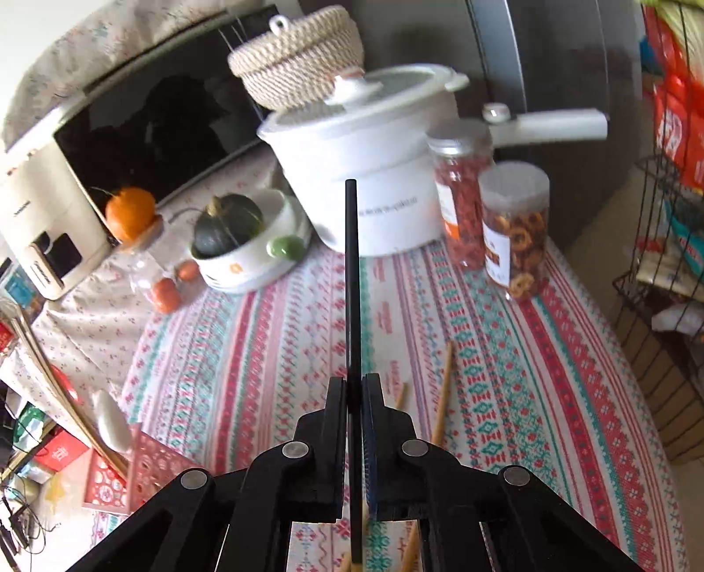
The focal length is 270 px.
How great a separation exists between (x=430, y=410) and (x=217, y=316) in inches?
12.11

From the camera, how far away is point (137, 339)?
2.051ft

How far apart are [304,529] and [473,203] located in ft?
1.018

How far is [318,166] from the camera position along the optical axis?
0.302 metres

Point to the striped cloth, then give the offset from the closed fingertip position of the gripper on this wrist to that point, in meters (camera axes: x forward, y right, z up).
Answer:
[505,374], offset (0.117, 0.127, -0.029)

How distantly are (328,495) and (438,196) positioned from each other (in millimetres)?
312

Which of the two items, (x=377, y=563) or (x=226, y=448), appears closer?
(x=377, y=563)

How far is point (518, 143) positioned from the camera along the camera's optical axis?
32.9 cm

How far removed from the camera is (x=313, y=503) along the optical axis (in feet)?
0.209

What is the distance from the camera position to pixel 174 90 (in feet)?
1.334

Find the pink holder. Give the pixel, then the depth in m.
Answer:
(149, 466), 0.185 m

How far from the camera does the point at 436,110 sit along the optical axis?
0.266 m

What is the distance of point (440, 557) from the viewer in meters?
0.043

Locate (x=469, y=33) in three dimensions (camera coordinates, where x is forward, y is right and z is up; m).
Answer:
(0.358, 0.182, 0.411)

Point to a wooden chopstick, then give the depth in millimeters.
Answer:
(442,396), 252 millimeters

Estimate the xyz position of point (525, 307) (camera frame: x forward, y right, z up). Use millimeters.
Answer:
(283, 166, -11)

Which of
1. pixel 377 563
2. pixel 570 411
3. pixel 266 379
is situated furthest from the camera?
pixel 266 379

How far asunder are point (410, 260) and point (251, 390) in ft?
0.748

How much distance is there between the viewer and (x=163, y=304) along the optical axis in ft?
1.473
